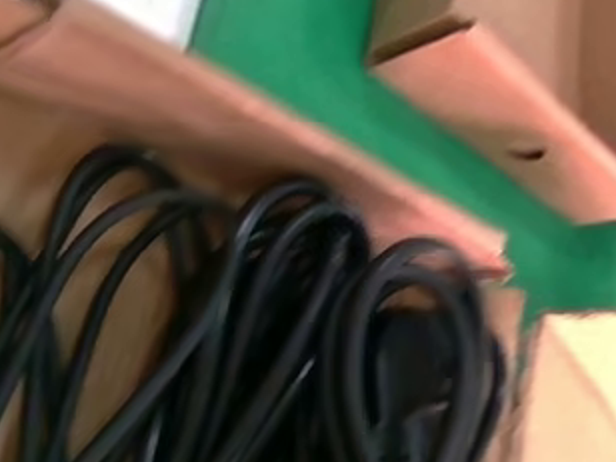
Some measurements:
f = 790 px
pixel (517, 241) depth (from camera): 0.37 m
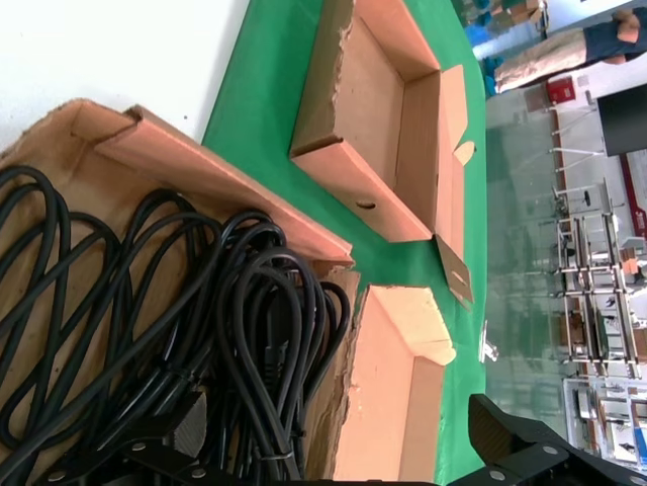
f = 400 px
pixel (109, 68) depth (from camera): 0.23 m
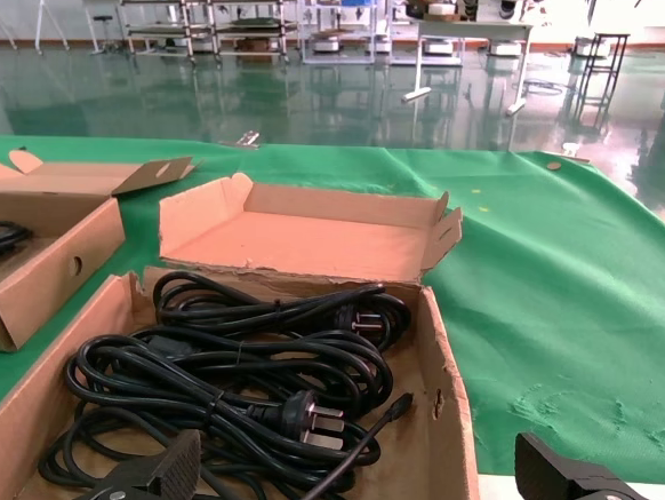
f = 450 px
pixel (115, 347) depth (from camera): 0.29 m
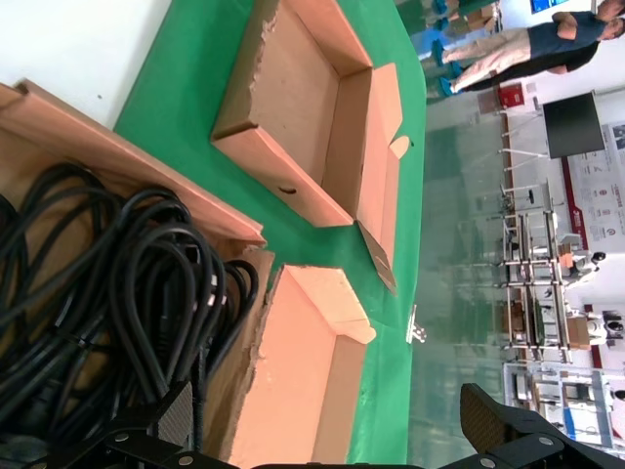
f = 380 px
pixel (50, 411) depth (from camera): 0.19 m
